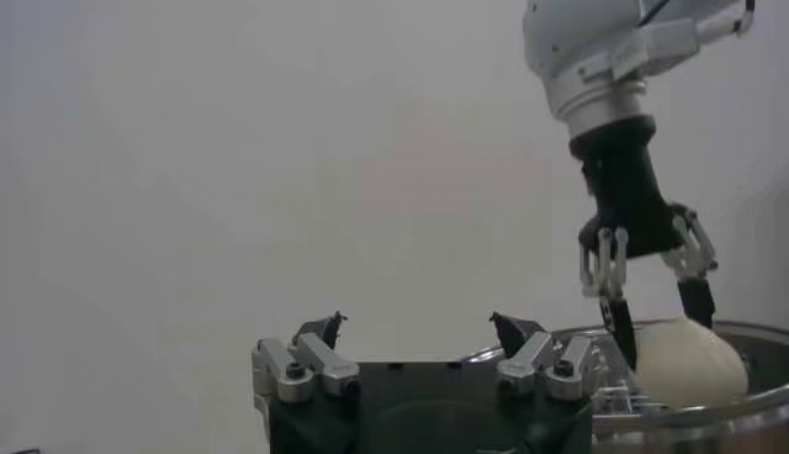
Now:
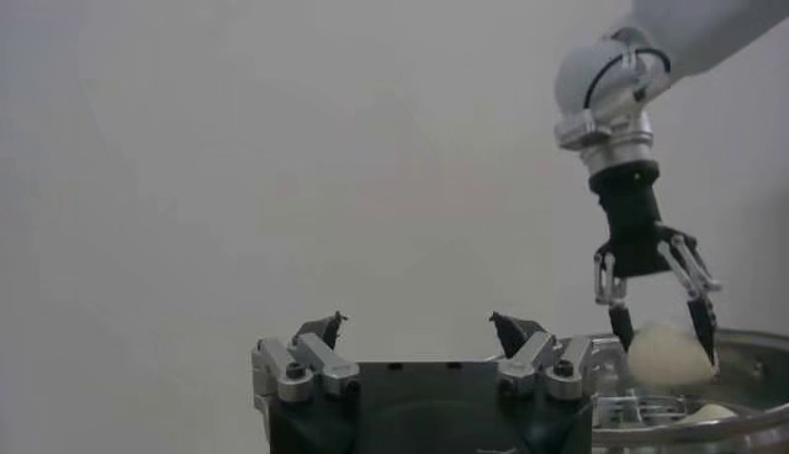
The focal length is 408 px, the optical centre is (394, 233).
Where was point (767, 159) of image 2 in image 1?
[763, 154]
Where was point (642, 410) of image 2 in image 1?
[633, 399]
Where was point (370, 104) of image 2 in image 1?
[368, 95]
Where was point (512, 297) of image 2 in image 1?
[507, 290]
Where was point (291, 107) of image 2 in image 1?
[289, 99]
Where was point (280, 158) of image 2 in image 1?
[278, 149]
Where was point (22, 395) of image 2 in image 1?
[21, 383]
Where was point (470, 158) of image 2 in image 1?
[467, 151]
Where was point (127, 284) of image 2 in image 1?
[125, 274]
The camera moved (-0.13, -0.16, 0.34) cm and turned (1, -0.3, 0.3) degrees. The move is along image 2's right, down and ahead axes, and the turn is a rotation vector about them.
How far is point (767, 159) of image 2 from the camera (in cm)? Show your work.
Same point in image 1: (763, 154)
Lens distortion: small
Corrected for the turn = (763, 154) rotated by (-1, 0.3, -0.3) degrees = (765, 159)
Shift in x = 765 - 767 = -2 px, too small to triangulate
Depth by eye: about 91.1 cm
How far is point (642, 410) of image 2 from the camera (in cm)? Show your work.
Same point in image 1: (633, 399)
Lens distortion: small
Corrected for the turn = (633, 399) rotated by (-1, 0.3, -0.3) degrees = (639, 407)
Shift in x = 639 - 642 = -3 px, too small to triangulate
Depth by eye: about 40.6 cm
